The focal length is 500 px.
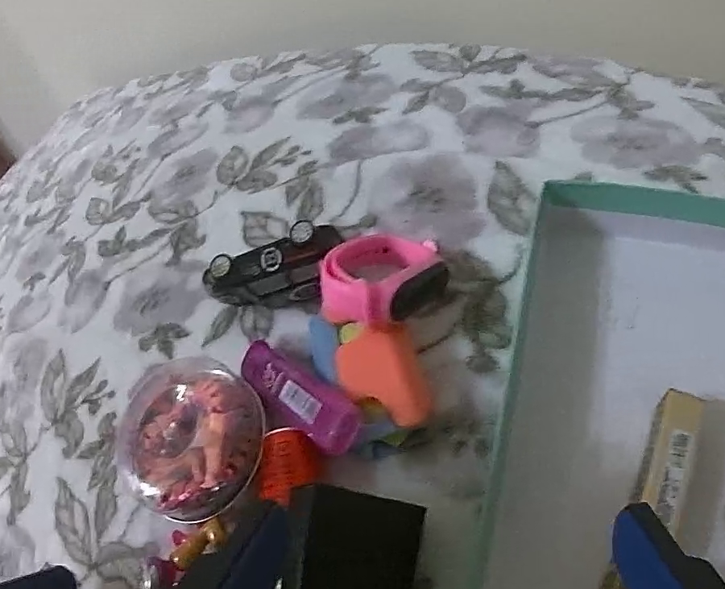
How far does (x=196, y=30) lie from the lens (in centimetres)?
51.7

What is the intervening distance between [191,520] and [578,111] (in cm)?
30.9

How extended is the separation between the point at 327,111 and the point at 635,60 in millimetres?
239

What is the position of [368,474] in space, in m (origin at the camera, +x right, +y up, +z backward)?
(0.001, -0.069, -0.183)

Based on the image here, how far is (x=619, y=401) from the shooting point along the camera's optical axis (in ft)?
0.544

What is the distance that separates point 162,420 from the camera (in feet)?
0.660

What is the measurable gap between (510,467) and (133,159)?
0.423 metres

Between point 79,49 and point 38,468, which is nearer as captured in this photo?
point 38,468

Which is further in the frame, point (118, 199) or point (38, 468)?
point (118, 199)

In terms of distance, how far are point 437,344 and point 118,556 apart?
0.183 meters

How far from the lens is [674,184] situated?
224 mm

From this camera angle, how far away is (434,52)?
14.53 inches

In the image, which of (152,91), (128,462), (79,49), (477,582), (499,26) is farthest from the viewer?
(79,49)

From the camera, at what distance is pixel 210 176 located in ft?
1.146

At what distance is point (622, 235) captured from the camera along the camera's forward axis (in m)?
0.208

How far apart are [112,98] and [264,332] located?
552mm

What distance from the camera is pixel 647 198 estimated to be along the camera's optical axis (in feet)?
0.625

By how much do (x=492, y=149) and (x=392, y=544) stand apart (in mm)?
223

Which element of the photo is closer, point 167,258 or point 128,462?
point 128,462

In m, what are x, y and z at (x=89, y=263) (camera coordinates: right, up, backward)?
(-0.213, 0.031, -0.343)

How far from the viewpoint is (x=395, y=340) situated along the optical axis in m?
0.192

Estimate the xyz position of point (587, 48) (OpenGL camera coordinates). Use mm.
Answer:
(166, 203, -330)

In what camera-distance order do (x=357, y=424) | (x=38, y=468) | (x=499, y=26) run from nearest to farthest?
(x=357, y=424), (x=38, y=468), (x=499, y=26)
